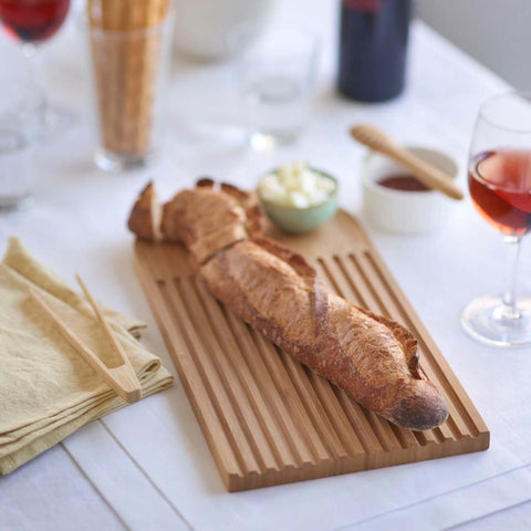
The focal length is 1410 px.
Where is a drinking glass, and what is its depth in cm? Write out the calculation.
Position in the image: (274, 79)
Opposite edges: (274, 21), (276, 145)
Apparent size = √((276 − 274)² + (145 − 21)²) = 124 px
True size ≈ 13.1 cm
Distance = focal length × true size / apparent size = 1410 × 13.1 / 124 = 149.0 cm
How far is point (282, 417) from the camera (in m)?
1.103
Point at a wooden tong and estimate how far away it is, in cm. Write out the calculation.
Position in the image: (108, 375)
Opposite edges: (32, 289), (139, 398)
Apparent size = √((139 − 32)² + (398 − 289)²) = 153 px
True size ≈ 12.0 cm
Distance = focal length × true size / apparent size = 1410 × 12.0 / 153 = 110.6 cm
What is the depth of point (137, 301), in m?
1.255
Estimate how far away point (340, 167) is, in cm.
145.7
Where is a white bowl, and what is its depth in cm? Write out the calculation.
Position in the image: (406, 201)
Opposite edges: (363, 188), (457, 202)
Apparent size = √((457 − 363)² + (202 − 188)²) = 95 px
True size ≈ 9.0 cm
Distance = focal length × true size / apparent size = 1410 × 9.0 / 95 = 133.6 cm
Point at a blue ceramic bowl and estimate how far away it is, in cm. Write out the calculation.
Position in the image: (302, 215)
Opposite edges: (270, 219), (336, 201)
Apparent size = √((336 − 270)² + (219 − 201)²) = 68 px
True size ≈ 6.4 cm
Distance = focal length × true size / apparent size = 1410 × 6.4 / 68 = 132.7 cm
